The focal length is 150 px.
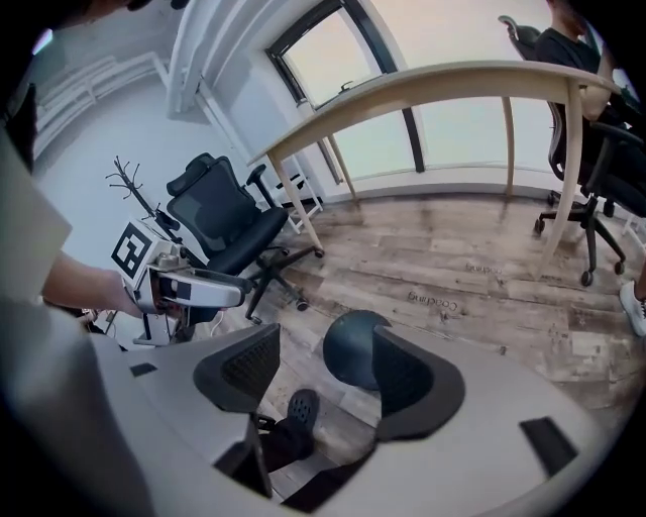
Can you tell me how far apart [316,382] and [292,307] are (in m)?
0.435

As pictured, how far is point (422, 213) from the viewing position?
89.8cm

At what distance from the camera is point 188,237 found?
1.257 metres

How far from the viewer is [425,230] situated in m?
0.797

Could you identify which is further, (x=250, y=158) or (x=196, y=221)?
(x=250, y=158)

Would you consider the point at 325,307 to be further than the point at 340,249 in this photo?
No

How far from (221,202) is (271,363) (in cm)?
112.6

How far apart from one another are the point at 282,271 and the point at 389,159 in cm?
142.0

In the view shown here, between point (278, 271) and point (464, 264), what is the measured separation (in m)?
1.030

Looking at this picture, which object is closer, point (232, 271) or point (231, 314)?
point (232, 271)

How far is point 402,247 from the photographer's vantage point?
0.797 m

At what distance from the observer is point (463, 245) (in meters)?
0.612

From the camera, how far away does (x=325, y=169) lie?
1.590 meters

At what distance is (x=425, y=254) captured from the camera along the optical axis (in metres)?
0.697

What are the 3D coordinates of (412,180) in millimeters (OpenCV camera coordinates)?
(714, -606, 1093)

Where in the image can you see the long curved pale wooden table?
[434, 86]

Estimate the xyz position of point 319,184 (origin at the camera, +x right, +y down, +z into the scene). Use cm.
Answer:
(-6.9, -74.6, 156.0)

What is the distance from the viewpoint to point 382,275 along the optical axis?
745 millimetres
